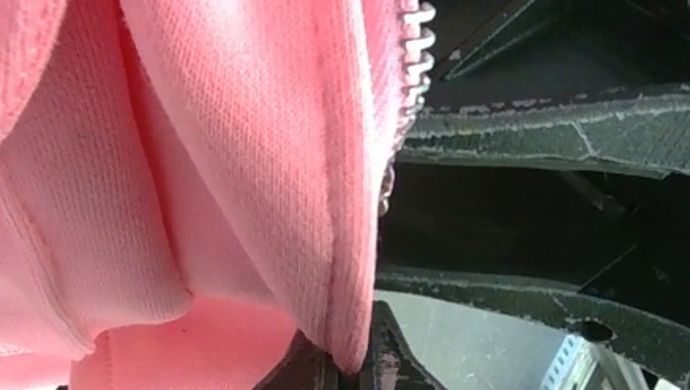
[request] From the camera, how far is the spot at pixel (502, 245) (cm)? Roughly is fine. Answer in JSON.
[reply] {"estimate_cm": 13}
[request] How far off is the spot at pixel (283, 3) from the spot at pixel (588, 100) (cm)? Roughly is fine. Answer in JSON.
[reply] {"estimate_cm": 5}
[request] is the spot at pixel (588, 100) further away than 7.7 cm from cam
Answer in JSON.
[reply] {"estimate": true}
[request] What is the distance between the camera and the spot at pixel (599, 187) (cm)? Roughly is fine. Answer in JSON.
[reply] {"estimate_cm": 14}
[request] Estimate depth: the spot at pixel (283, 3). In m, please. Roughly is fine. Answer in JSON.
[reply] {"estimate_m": 0.09}
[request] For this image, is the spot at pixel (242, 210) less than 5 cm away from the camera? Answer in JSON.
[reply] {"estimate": false}
